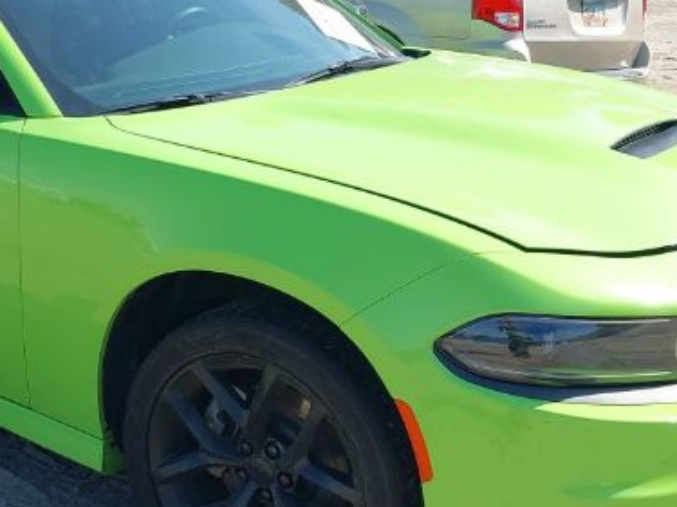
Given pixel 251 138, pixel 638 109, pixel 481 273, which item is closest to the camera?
pixel 481 273

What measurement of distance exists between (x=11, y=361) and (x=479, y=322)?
136 centimetres

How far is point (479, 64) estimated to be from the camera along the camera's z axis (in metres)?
4.39

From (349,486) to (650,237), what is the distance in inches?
33.4

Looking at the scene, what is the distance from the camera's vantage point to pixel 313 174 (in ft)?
9.93

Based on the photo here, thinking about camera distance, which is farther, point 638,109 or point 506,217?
point 638,109

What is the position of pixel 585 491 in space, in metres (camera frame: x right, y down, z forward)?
(0.49, 0.48, 2.71)

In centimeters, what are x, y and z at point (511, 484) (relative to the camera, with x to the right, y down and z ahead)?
(35, 47, 272)

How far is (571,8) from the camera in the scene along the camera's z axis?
828 cm

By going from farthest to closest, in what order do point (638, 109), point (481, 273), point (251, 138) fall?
point (638, 109) → point (251, 138) → point (481, 273)

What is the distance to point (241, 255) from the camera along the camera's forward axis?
2931 mm

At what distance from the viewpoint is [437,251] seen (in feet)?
9.09

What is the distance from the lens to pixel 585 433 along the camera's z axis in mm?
2687

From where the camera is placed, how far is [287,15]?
13.7ft

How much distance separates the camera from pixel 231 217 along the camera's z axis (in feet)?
9.76

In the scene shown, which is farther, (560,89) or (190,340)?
(560,89)

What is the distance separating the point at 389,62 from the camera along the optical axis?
4.24 metres

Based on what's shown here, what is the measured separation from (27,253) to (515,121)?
1.31m

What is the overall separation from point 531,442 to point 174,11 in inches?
72.1

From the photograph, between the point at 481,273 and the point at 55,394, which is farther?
the point at 55,394

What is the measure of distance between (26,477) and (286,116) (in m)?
1.36

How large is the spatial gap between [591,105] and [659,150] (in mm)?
372

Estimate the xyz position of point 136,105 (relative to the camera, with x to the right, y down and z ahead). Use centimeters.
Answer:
(-54, -39, 346)
